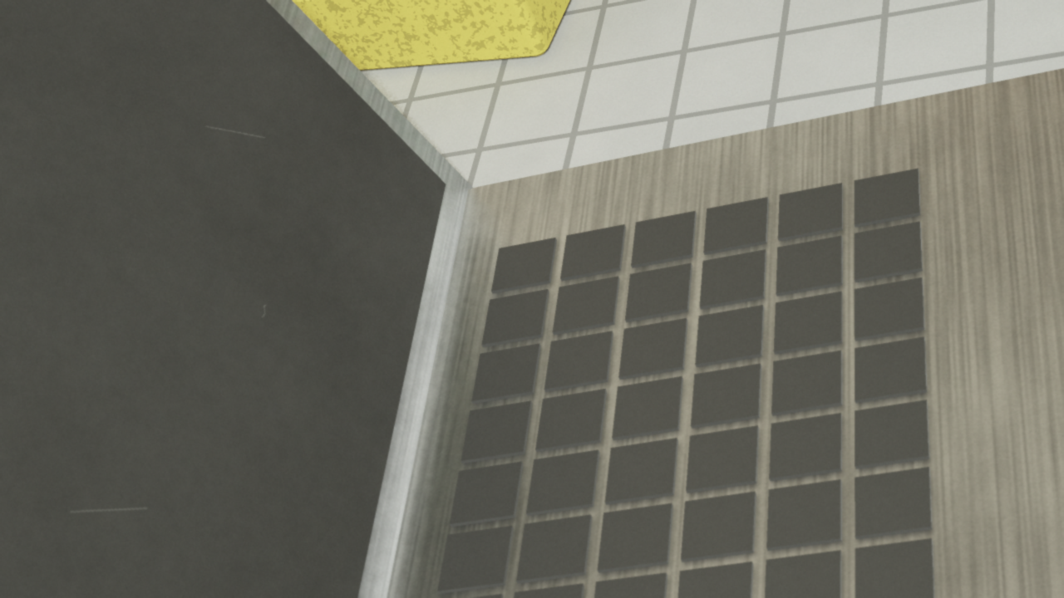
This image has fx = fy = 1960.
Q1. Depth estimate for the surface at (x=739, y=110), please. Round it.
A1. 54 cm.

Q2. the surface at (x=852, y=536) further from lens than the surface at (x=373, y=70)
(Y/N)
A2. N.

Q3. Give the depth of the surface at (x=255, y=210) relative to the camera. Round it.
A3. 46 cm.

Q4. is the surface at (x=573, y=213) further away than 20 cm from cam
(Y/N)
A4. Y.

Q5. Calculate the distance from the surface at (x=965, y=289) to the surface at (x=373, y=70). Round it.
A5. 24 cm.

